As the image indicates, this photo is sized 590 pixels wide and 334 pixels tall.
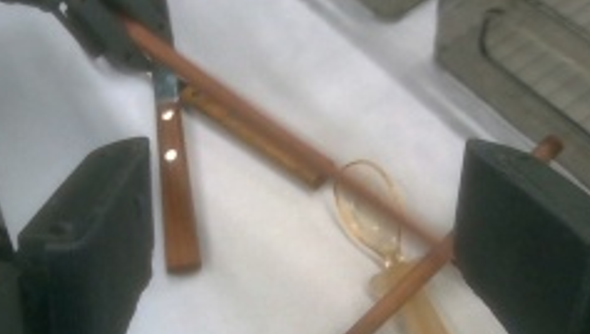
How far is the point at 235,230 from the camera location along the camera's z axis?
26.2cm

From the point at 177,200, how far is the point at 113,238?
0.19m

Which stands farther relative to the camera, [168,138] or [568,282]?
[168,138]

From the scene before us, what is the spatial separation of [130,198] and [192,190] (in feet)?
0.65

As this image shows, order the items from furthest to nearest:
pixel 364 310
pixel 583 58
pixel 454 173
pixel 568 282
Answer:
pixel 454 173
pixel 364 310
pixel 583 58
pixel 568 282

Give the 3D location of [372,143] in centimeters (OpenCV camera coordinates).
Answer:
(3.8, -1.2, 27.8)

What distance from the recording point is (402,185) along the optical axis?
10.41 inches

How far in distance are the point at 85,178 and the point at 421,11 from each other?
0.28m

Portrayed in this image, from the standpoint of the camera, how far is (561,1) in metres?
0.31

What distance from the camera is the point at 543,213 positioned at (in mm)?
79

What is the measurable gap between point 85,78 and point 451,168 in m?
0.22

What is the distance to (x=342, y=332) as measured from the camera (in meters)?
0.23

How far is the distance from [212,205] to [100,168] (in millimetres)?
191

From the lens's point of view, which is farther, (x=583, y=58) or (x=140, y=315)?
(x=140, y=315)

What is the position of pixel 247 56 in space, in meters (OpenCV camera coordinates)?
(-0.029, -0.066, 0.320)

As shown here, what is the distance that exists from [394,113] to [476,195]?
7.67 inches

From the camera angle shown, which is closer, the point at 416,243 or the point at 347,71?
the point at 416,243

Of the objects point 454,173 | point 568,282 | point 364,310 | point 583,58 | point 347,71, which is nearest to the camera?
point 568,282

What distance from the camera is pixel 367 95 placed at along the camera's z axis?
0.964ft

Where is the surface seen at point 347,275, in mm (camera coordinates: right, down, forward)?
(23, 48, 245)

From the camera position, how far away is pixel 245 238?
26.0 centimetres

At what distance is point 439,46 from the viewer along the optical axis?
0.28 m

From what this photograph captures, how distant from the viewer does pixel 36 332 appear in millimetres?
64
